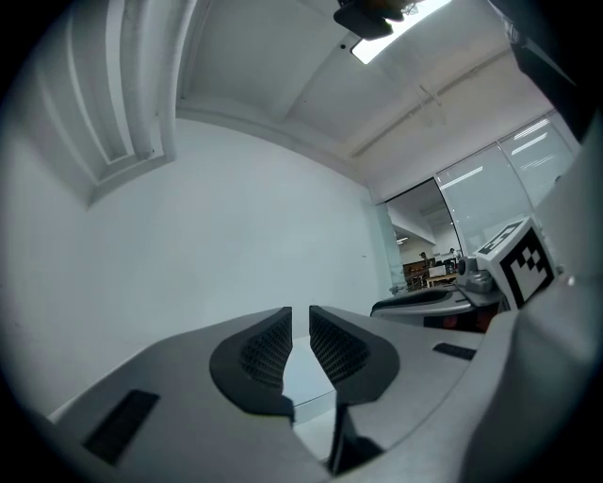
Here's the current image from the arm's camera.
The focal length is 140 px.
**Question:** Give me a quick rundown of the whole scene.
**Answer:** It's a fisheye shot inside a bright, white-walled room, with grey and black gripper parts across the bottom. On the right there's a white box-shaped piece with a black-and-white square marker, and glass panels behind it. A lit ceiling light is visible at the top, and an opening on the right shows another room.

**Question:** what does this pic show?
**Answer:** A wide-angle view over a gripper's ribbed dark fingers in a white room, with a marker-covered box and glass panels off to the right.

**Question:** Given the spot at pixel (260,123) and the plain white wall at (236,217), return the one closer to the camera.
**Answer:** plain white wall at (236,217)

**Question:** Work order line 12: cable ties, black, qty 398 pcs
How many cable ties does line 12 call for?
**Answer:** Line 12 calls for 398 pcs.

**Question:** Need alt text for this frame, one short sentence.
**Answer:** Fisheye view past a pair of dark gripper fingers toward a blank white wall.

